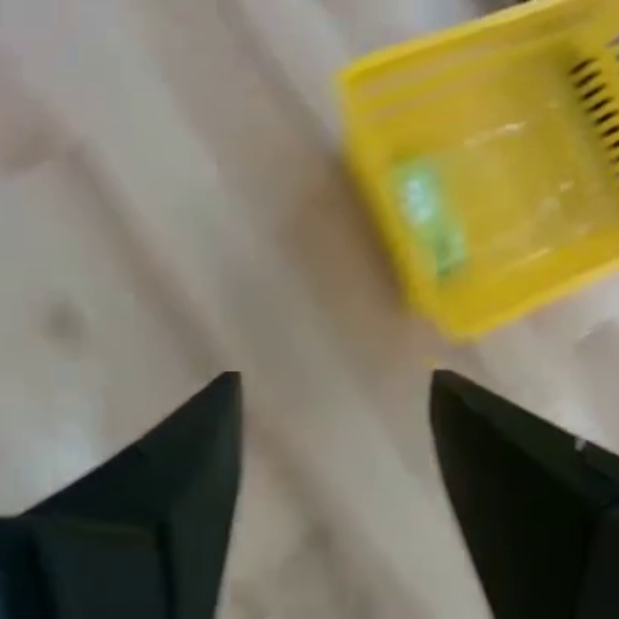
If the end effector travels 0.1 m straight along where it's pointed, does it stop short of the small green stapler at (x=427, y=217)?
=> yes
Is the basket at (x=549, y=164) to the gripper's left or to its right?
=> right
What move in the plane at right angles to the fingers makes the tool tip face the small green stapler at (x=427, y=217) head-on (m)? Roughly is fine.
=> 0.05 to the right and 0.01 up
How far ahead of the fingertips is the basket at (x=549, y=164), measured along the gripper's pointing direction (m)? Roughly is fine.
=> 0.19
